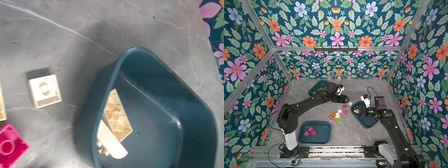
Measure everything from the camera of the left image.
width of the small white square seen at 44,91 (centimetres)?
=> Just about 3.3 cm.
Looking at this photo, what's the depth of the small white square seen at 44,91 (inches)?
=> Approximately 8.9 in.
